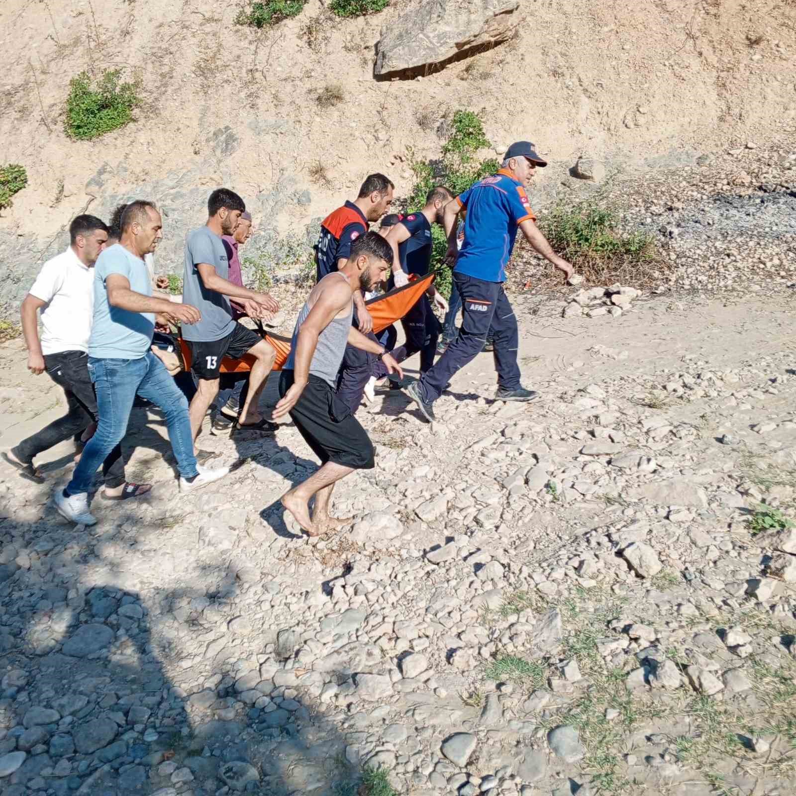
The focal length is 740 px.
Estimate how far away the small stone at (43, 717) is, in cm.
322.7
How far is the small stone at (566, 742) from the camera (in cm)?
282.6
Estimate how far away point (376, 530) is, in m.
4.24
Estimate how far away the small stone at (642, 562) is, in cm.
364.8
